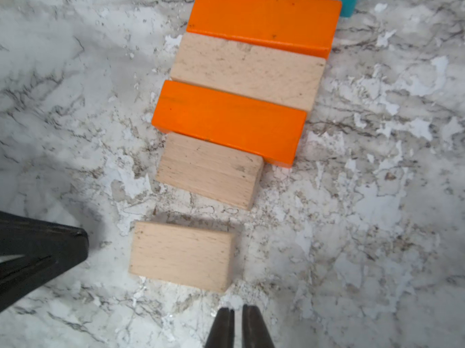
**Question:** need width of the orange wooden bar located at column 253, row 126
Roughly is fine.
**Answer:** 3 centimetres

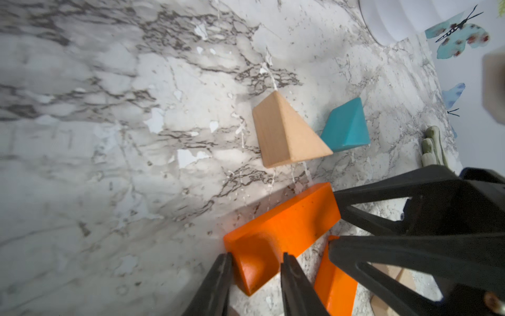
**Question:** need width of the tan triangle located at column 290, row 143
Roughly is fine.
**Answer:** 5 centimetres

